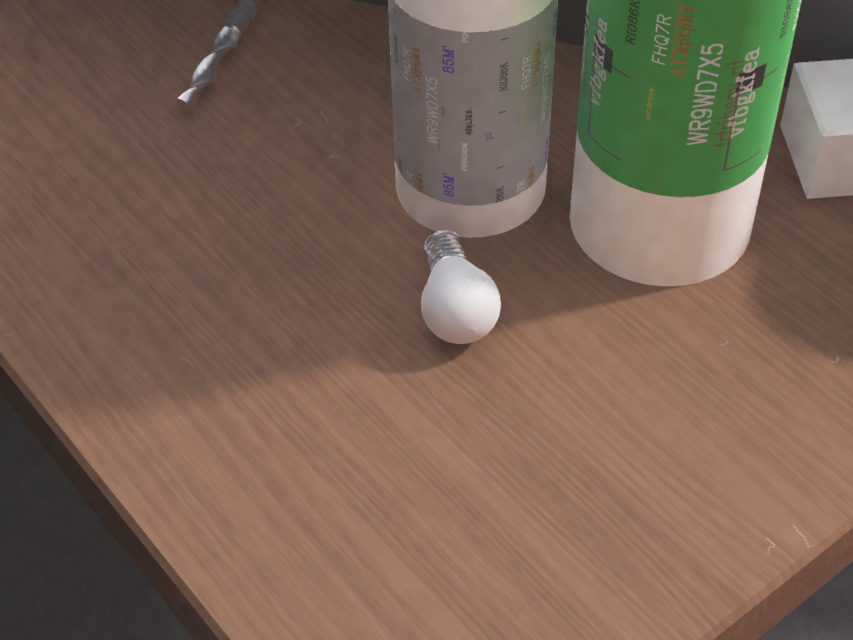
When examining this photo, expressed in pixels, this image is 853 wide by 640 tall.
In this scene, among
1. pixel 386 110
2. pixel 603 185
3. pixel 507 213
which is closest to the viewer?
pixel 603 185

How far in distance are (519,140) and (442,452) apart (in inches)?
4.01

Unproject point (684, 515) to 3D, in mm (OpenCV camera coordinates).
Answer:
(73, 55, 425)

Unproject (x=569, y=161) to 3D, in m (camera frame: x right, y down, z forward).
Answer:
(0.049, -0.055, 0.519)

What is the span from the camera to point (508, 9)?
0.428 m

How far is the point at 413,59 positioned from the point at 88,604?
1.080 m

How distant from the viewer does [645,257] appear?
1.551ft

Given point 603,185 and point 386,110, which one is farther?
point 386,110

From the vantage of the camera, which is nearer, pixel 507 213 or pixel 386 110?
pixel 507 213

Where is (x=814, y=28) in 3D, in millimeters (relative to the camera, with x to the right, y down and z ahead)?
(134, -101, 520)

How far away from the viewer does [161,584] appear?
432mm

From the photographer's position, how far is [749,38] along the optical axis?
0.408m

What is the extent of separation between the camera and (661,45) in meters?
0.410

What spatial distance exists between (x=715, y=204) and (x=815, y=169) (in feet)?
0.186

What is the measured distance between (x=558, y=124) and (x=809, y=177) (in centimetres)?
8.9

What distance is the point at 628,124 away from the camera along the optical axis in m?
0.437

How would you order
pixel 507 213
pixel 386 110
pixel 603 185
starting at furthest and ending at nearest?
pixel 386 110 → pixel 507 213 → pixel 603 185

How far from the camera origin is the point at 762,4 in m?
0.401

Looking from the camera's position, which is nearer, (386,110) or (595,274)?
(595,274)

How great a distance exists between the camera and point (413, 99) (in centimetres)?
46.1

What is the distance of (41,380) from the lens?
1.508 ft

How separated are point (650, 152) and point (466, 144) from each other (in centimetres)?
5.9

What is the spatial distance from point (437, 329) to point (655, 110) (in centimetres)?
9.2
